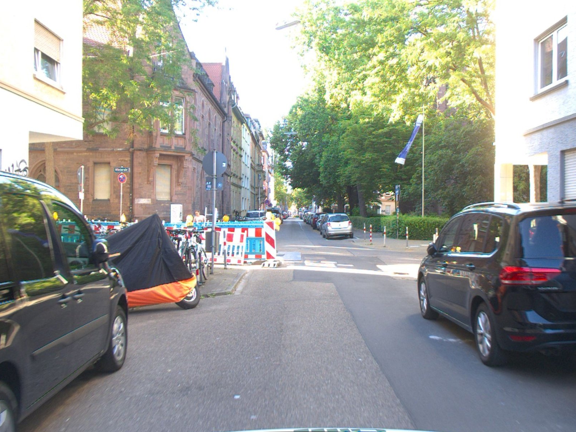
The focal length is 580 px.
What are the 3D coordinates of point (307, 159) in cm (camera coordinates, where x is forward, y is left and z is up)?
(6448, -215, 598)

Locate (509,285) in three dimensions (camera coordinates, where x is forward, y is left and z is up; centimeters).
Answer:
(546, -210, -63)

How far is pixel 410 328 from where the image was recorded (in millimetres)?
7900

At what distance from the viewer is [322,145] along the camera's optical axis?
53002 millimetres

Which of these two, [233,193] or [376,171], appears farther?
[233,193]

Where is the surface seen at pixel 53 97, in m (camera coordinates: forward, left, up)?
(15.15, 6.03, 2.90)

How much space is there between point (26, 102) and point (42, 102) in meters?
0.71

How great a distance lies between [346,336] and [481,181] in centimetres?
2652

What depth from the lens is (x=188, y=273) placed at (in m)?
9.44

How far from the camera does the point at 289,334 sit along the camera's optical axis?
736 cm

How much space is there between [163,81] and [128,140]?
10.6 ft

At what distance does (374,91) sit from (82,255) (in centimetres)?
2207

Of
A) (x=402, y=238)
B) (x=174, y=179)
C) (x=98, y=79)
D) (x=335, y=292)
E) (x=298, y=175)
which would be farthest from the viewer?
(x=298, y=175)

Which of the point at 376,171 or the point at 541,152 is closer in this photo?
the point at 541,152

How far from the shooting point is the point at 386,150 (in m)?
42.9

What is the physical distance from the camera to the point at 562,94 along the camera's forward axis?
41.0 feet

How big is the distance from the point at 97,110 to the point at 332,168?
2479 cm

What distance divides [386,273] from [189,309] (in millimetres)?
7233

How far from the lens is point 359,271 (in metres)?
15.4

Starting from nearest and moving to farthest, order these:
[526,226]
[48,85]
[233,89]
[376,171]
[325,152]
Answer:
[526,226] < [48,85] < [376,171] < [325,152] < [233,89]

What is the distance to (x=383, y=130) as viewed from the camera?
40666 mm

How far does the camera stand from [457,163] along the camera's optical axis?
109 feet

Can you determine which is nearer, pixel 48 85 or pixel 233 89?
pixel 48 85
